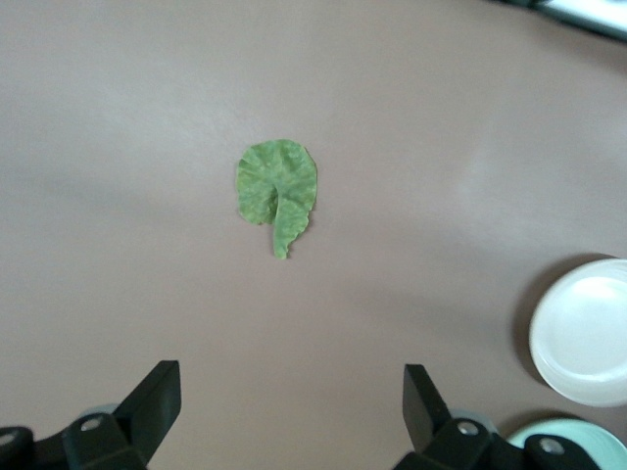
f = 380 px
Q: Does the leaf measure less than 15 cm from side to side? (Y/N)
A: Y.
